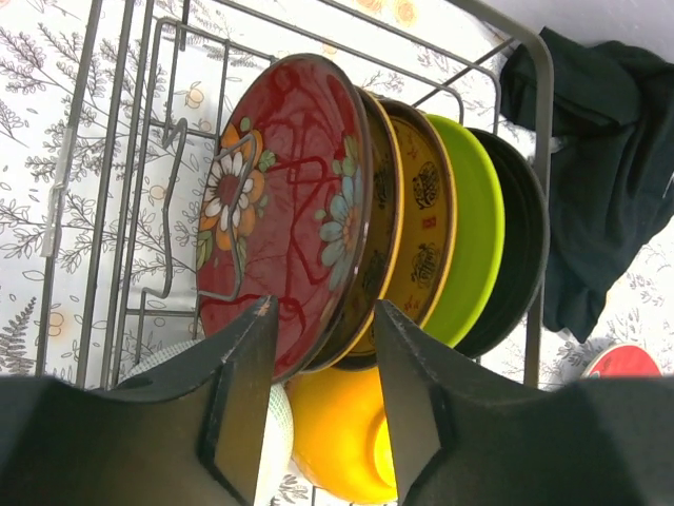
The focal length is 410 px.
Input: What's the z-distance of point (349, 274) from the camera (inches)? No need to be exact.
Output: 6
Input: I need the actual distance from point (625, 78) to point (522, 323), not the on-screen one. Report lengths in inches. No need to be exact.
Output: 10
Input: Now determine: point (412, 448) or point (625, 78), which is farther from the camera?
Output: point (625, 78)
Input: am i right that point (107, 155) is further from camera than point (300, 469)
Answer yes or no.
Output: no
